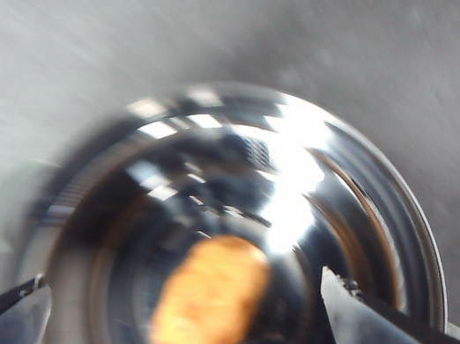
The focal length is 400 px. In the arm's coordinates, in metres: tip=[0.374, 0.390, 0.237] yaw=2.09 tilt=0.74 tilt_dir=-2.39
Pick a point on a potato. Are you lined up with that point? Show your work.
Potato: at (210, 303)
Where the gripper would land if lowered straight down: (225, 315)
Error right in the picture ~ -0.009 m
Error up in the picture ~ 0.006 m
Picture right, in the arm's axes = (cos(yaw), sin(yaw)) = (cos(2.09), sin(2.09)) = (-0.496, 0.868)
Picture up, in the arm's axes = (-sin(yaw), cos(yaw)) = (-0.868, -0.496)
Move = error right * picture right + error up * picture up = -0.009 * (-0.496, 0.868) + 0.006 * (-0.868, -0.496) = (-0.001, -0.011) m
Goal = tip + move = (0.374, 0.390) + (-0.001, -0.011) = (0.373, 0.379) m
Distance to move = sqrt((-0.001)**2 + (-0.011)**2) = 0.011 m
Lined up (within 0.02 m)? 0.011 < 0.02, so yes
